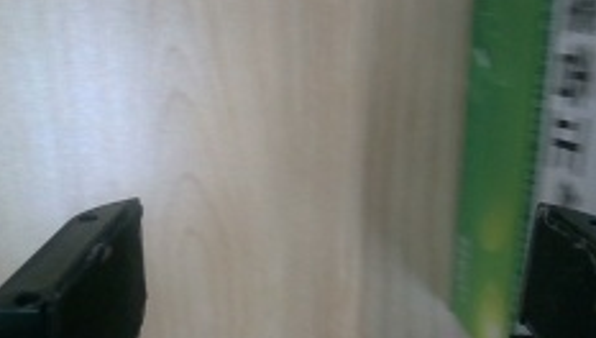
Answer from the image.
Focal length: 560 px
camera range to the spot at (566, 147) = 5.5 in
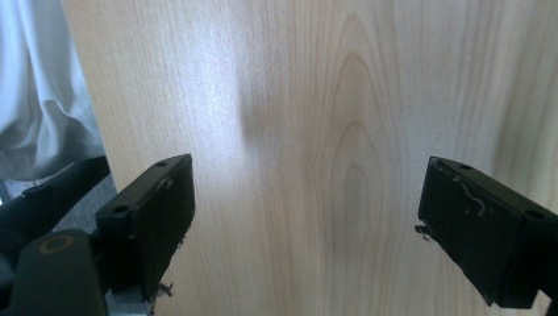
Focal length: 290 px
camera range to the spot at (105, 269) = 2.5 in
